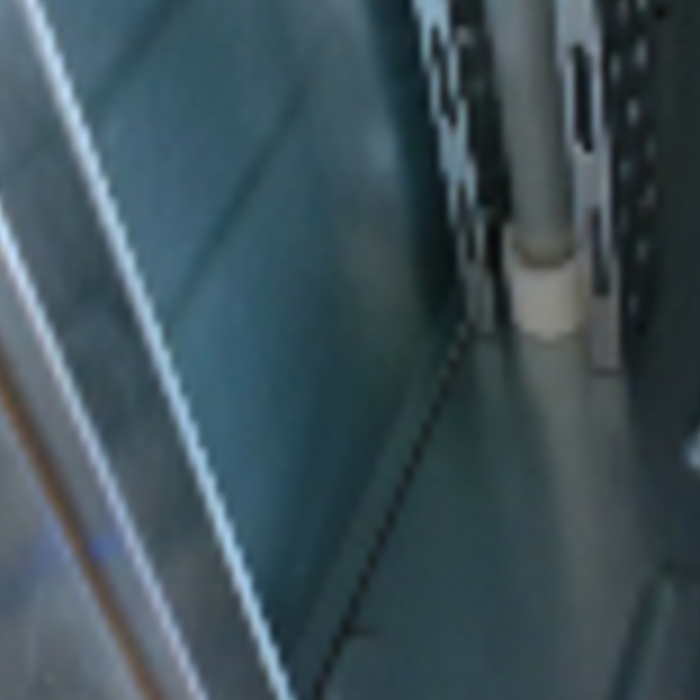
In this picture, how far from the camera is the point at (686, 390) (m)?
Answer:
0.185 meters
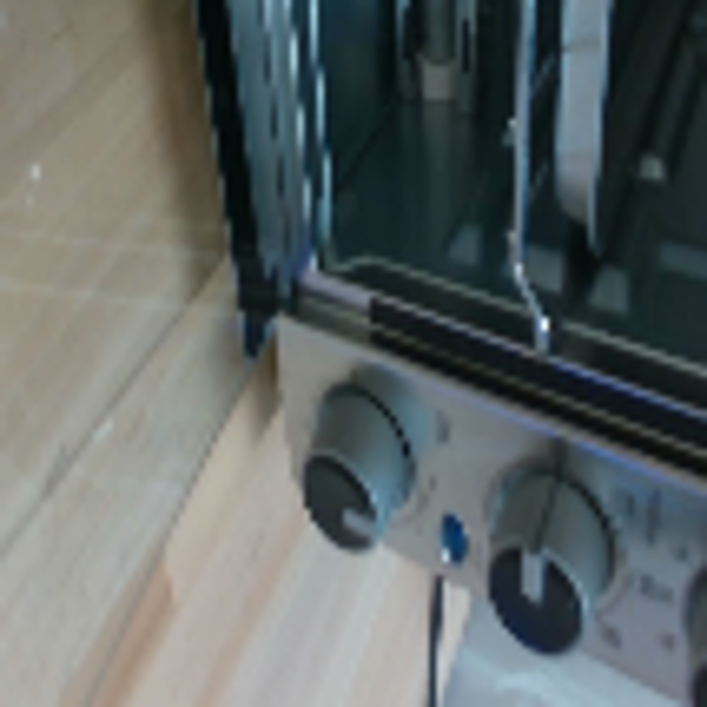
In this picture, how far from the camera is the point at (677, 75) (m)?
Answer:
0.331 meters
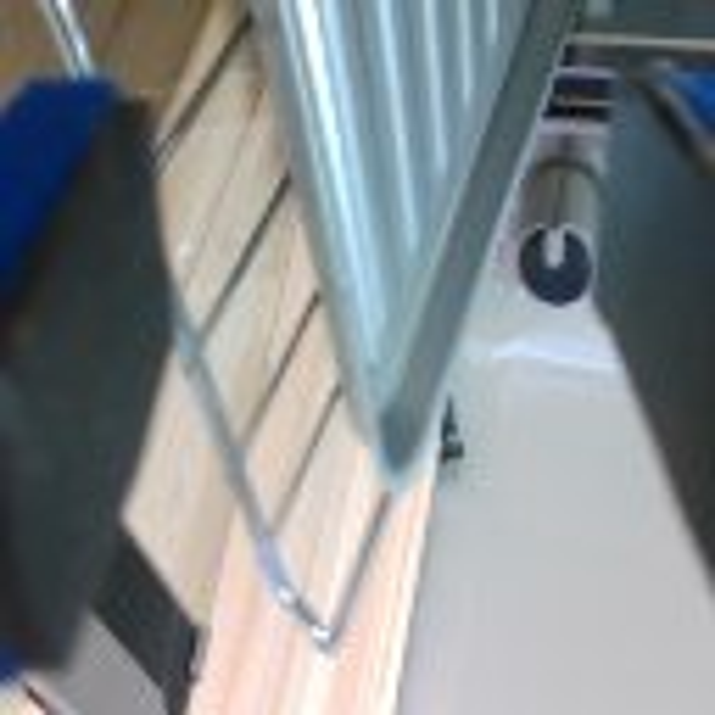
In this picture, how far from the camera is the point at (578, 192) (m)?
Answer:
0.283 meters
